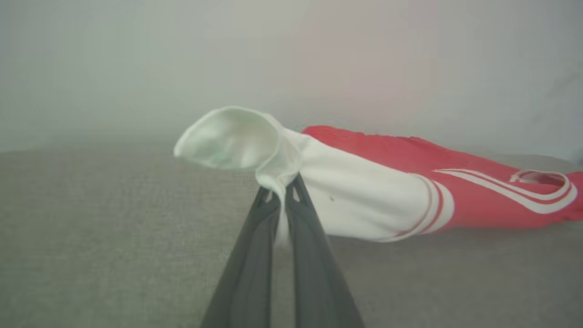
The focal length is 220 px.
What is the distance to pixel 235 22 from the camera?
316mm

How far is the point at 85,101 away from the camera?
359 mm

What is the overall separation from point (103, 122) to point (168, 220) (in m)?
0.326

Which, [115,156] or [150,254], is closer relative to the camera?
[150,254]

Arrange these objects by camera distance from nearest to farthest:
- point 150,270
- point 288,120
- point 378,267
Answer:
point 150,270 < point 378,267 < point 288,120

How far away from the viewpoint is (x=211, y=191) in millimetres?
219

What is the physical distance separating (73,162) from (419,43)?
50.7 centimetres

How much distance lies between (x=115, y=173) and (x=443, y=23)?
0.501 m

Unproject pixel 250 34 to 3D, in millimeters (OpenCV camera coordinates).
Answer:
(-59, -181, 327)

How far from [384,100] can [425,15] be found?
147mm

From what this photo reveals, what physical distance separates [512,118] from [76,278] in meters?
0.770

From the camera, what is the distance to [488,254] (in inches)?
7.95

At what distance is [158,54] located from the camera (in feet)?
1.081

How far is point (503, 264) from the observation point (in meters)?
0.196

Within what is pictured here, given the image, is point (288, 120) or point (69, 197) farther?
point (288, 120)

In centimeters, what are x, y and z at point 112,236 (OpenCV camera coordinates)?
(-13.7, 6.2, 16.6)

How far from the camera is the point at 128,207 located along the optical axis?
0.624ft

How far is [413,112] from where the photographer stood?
1.471 ft

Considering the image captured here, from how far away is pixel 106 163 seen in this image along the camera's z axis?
23.0 cm

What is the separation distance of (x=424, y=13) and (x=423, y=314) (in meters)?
0.399

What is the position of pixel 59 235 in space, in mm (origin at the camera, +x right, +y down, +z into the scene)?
(-176, 61, 160)

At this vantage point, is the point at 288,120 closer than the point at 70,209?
No

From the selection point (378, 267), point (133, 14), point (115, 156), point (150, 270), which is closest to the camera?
point (150, 270)
